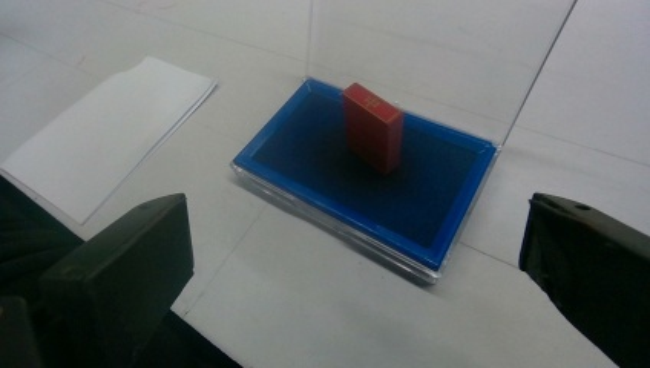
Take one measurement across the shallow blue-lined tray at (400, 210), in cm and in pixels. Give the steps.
Physical size ≈ 13.1 cm
Edge pixels: (271, 118), (465, 215)
Size in pixels = √((465 - 271)² + (215 - 118)²) = 217 px
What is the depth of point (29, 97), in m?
0.30
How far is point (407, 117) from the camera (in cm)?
20.5
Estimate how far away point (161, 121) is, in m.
0.26
